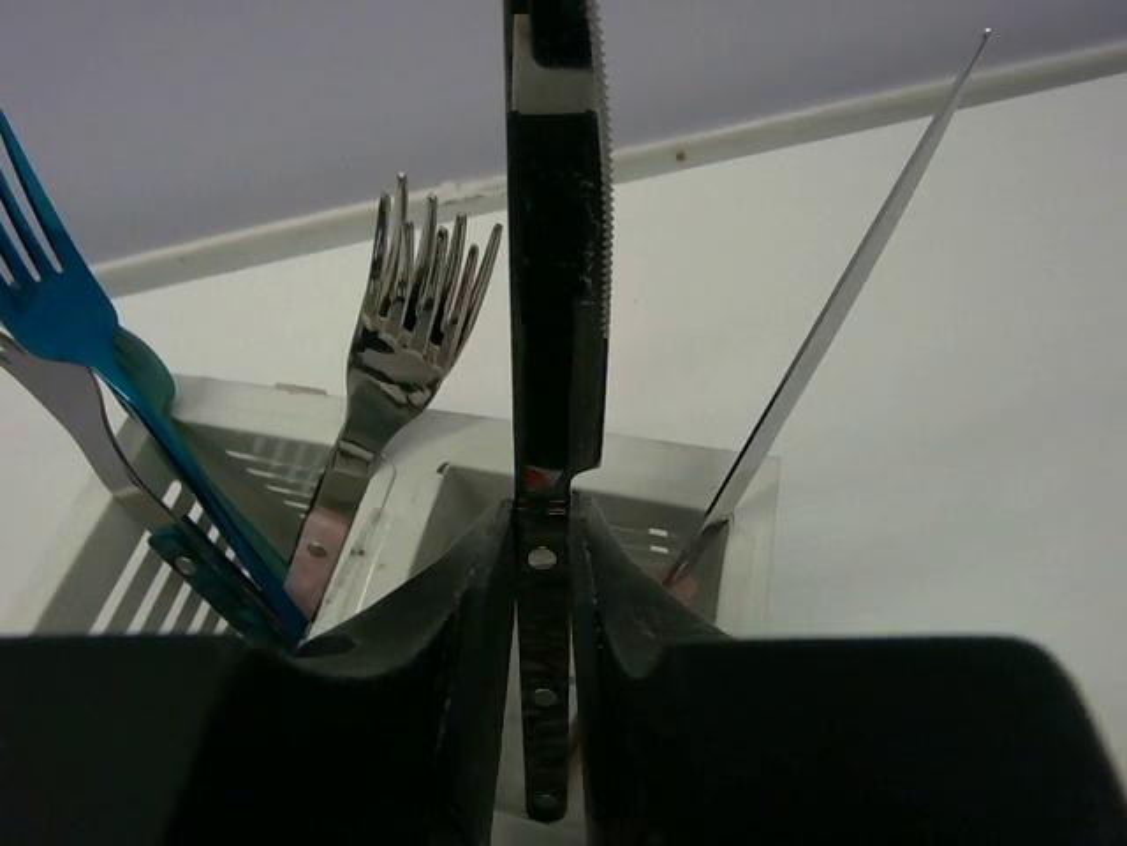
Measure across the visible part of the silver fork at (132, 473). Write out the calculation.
Real size ~ 10.2 cm
Opposite edges: (34, 356), (276, 643)
Size in the image = sqrt((276 - 34)**2 + (643 - 356)**2) = 375 px
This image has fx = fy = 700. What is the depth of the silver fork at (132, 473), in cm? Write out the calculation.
Distance from the camera = focal length * real size / size in the image = 700 * 10.2 / 375 = 19.0 cm
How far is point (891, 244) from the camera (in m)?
0.362
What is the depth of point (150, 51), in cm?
34.4
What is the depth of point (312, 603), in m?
0.206
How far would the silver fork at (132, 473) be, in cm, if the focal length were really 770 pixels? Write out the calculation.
Distance from the camera = focal length * real size / size in the image = 770 * 10.2 / 375 = 20.9 cm
